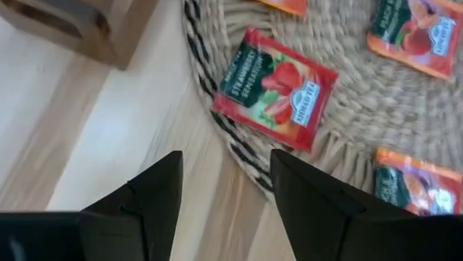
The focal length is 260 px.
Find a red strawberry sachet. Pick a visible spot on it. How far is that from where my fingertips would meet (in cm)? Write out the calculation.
Where the fingertips would meet: at (228, 163), depth ≈ 11.0 cm
Red strawberry sachet: at (276, 86), depth ≈ 18.4 cm
Forward = object depth - fingertip depth = 18.4 - 11.0 = 7.4 cm
Right of the fingertips ≈ 4.0 cm
Down from the fingertips ≈ -4.1 cm
Total distance = √(forward² + right² + down²) = √(7.4² + 4.0² + (-4.1)²) = 9.4 cm
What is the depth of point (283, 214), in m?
0.093
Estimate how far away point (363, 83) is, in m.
0.201
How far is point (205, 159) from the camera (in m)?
0.180
